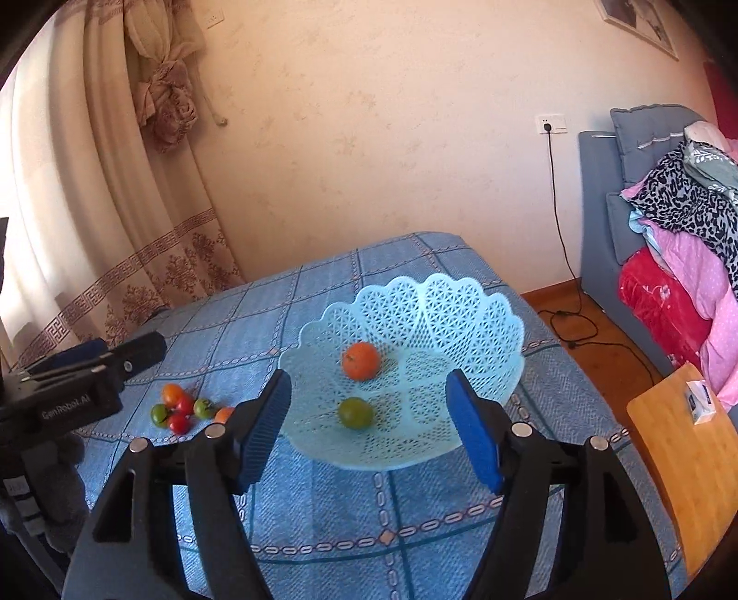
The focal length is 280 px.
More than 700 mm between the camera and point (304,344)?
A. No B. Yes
A. No
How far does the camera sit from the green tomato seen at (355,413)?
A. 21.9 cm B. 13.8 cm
A. 21.9 cm
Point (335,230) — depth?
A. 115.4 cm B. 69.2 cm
A. 115.4 cm
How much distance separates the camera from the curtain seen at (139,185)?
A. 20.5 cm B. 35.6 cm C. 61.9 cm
C. 61.9 cm
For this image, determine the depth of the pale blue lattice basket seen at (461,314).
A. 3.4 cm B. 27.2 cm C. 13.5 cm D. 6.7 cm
B. 27.2 cm
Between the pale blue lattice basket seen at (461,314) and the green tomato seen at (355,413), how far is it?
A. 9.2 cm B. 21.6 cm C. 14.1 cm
C. 14.1 cm
